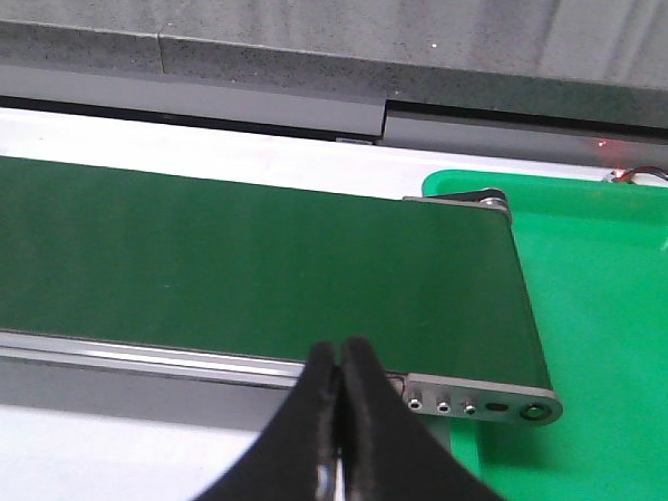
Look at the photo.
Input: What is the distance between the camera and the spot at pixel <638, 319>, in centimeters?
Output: Depth: 41.7 centimeters.
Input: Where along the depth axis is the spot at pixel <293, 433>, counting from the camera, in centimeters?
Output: 7.9 centimeters from the camera.
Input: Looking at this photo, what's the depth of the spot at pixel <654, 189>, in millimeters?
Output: That's 499 millimeters.
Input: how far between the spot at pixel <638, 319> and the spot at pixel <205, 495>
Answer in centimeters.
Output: Just about 42.9 centimeters.
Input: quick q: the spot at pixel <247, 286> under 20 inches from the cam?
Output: yes
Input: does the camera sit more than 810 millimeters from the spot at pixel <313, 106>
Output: no
